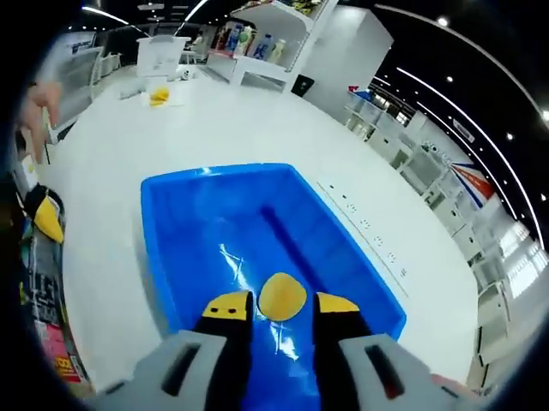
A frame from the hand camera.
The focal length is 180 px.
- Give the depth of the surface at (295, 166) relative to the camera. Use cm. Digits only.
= 37.6
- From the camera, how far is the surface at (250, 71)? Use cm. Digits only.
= 74.8
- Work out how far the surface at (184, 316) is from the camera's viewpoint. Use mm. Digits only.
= 126
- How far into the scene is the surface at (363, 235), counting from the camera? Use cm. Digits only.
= 30.7
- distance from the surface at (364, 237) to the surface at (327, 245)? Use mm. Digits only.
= 152
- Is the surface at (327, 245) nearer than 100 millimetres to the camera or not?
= No.
